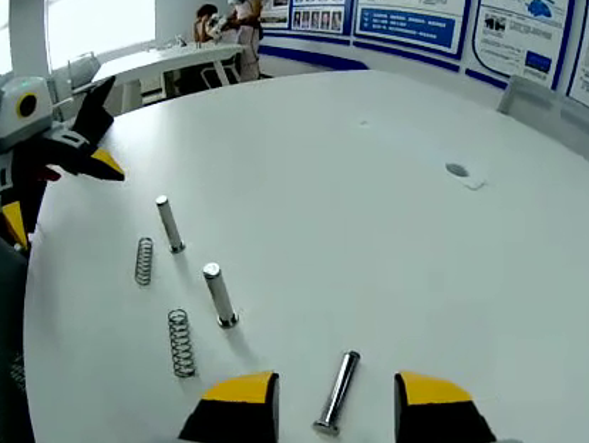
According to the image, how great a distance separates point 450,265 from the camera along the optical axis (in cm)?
25.6

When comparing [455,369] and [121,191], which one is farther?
[121,191]

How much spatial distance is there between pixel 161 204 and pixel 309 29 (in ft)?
11.498

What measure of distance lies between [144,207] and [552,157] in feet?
2.708

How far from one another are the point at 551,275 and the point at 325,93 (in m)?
0.659

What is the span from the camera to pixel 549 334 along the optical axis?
18.1 cm

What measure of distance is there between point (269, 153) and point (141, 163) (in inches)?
8.34

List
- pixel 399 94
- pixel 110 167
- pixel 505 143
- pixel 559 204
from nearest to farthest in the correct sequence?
pixel 110 167 → pixel 559 204 → pixel 505 143 → pixel 399 94

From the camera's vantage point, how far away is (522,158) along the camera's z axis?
1.560 feet

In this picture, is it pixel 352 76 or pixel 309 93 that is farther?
pixel 352 76

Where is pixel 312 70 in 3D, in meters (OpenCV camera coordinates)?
(0.158, -1.771, 3.215)

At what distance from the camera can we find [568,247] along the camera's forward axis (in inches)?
10.55

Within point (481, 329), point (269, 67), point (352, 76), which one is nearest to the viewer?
point (481, 329)

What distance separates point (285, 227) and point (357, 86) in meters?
0.674

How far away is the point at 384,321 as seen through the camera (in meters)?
0.214

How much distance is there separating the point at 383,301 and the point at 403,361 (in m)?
0.055

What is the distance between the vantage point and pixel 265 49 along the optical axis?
3876 millimetres

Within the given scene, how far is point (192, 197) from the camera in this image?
13.85 inches

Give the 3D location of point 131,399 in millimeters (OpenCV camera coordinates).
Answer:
(-121, 121, 162)

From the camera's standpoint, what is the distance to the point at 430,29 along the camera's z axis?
1.810 metres

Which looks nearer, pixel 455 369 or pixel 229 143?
pixel 455 369

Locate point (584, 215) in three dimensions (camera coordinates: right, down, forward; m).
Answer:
(0.473, -0.017, 0.324)

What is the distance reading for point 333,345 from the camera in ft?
0.658
